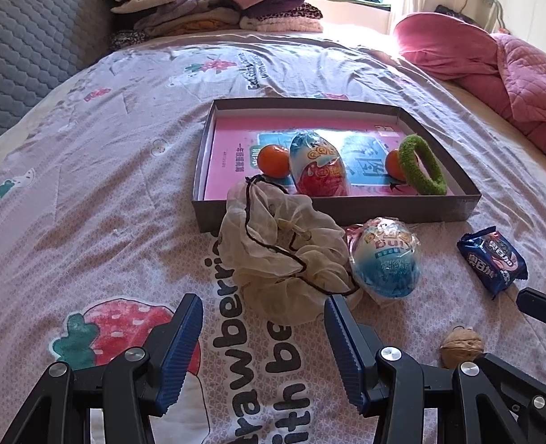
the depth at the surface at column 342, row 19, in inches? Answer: Around 89.2 inches
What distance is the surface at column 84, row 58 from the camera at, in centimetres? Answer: Around 75.9 centimetres
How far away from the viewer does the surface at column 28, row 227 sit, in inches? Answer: Around 8.6 inches
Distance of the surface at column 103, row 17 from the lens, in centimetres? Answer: Around 81.8 centimetres
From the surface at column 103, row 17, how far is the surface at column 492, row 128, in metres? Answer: Around 1.516 metres
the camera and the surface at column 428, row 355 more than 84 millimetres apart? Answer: Yes
